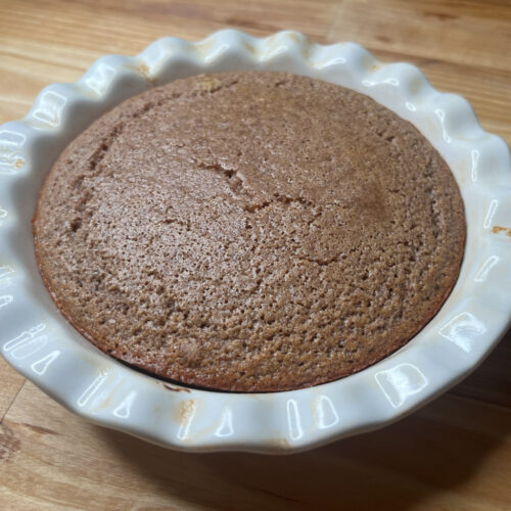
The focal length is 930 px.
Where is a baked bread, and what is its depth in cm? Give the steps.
Pixel: (250, 231)
Opposite edges: (36, 231), (462, 231)
Span in the image = 462 − 36 = 426 px
True span ≈ 22.5 cm
Depth = focal length × true span ÷ span in the image = 930 × 22.5 ÷ 426 = 49.1 cm
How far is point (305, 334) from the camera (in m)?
0.46
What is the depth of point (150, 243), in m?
0.48
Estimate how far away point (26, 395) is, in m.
0.49
